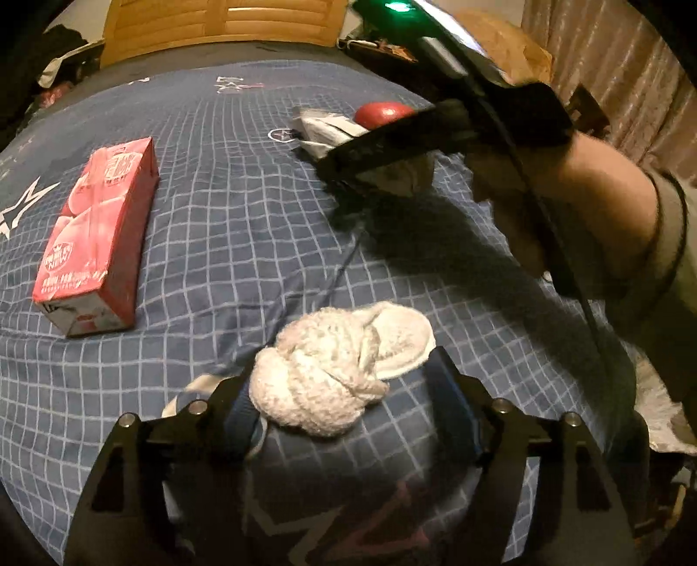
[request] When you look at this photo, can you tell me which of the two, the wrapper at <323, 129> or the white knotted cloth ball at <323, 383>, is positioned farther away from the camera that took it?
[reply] wrapper
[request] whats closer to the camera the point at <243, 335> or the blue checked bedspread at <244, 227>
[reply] point at <243, 335>
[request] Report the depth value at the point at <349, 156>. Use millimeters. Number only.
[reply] 122
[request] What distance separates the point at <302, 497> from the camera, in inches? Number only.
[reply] 2.9
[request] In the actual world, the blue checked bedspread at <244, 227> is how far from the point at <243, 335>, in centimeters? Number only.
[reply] 7.1
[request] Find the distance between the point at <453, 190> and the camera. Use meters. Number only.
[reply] 0.246
